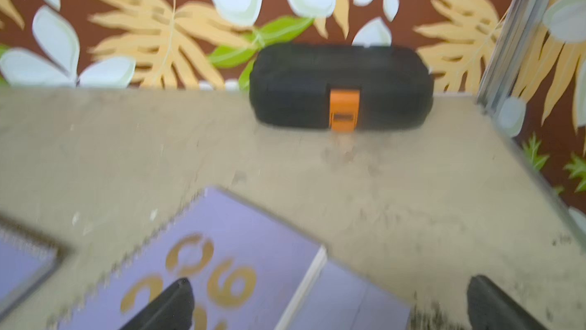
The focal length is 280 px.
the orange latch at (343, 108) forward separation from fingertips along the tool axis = 26.5 cm
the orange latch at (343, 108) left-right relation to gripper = right
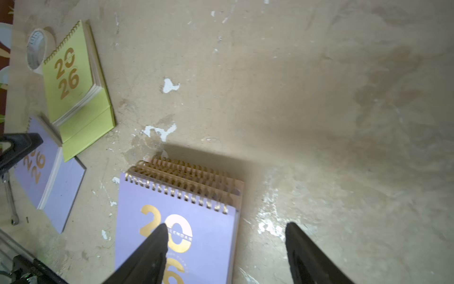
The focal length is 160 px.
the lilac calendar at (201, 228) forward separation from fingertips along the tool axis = 4.3 cm
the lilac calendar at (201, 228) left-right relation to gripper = left
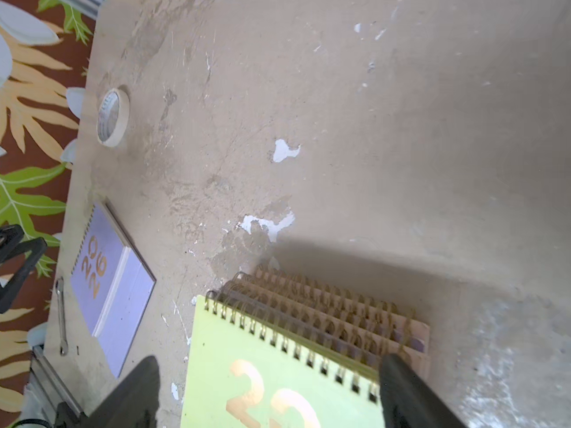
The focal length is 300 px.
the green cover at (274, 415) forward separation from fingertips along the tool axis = 3.7 cm
